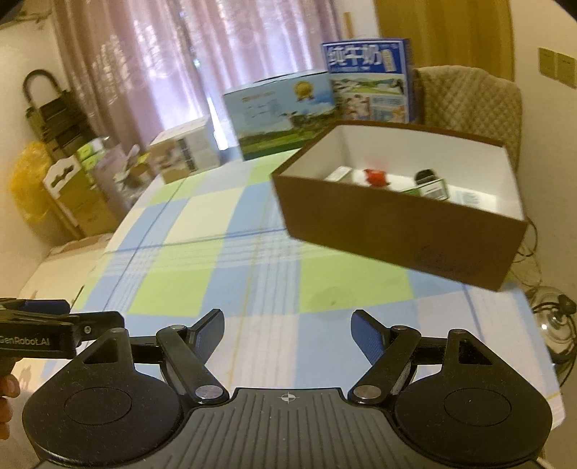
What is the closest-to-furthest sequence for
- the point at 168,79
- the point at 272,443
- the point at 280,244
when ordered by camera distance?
the point at 272,443 → the point at 280,244 → the point at 168,79

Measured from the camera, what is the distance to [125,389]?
0.166 ft

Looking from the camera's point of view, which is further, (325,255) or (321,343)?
(325,255)

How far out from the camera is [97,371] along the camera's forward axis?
0.054m

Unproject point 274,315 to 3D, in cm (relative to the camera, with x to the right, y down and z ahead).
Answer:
(-1.7, 8.5, 33.8)

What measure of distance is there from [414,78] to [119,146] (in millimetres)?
1507

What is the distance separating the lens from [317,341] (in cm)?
29.8

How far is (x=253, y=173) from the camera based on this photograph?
648 mm

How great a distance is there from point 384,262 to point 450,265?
9.6 cm

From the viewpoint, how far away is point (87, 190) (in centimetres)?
103.9

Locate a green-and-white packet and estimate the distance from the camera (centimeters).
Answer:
(432, 189), 32.1 centimeters

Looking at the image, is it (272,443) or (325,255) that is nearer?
(272,443)

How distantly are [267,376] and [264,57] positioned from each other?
1.607 m

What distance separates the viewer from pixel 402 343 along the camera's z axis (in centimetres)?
7.8

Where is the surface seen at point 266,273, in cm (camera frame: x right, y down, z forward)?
(-3.3, 3.6, 39.6)

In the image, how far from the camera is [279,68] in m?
1.311

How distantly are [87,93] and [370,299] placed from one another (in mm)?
2214

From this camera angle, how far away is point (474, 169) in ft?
1.302
